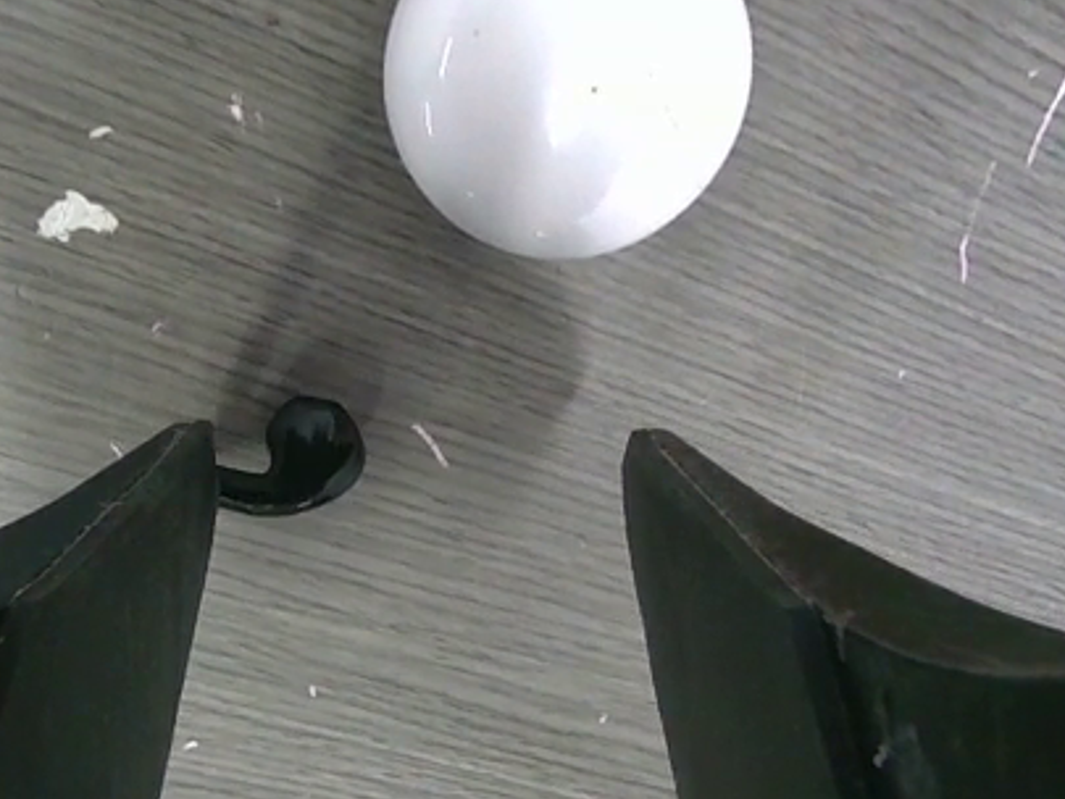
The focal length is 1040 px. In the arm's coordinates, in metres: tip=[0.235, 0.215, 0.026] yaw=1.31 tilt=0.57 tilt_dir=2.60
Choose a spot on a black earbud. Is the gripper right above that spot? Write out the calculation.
Black earbud: at (316, 445)
Going straight down, the gripper lands at: (401, 407)
Gap right in the image ~ -0.014 m
Gap up in the image ~ -0.004 m
Image right, in the arm's axes = (cos(yaw), sin(yaw)) = (cos(1.31), sin(1.31)) = (0.258, 0.966)
Image up, in the arm's axes = (-sin(yaw), cos(yaw)) = (-0.966, 0.258)
Move = gap right * image right + gap up * image up = -0.014 * (0.258, 0.966) + (-0.004) * (-0.966, 0.258) = (0.000, -0.015) m
Target = tip + move = (0.235, 0.215) + (0.000, -0.015) = (0.235, 0.200) m
Length of the move = sqrt(0.000**2 + (-0.015)**2) = 0.015 m
Lined up (within 0.02 m)? 0.015 < 0.02, so yes
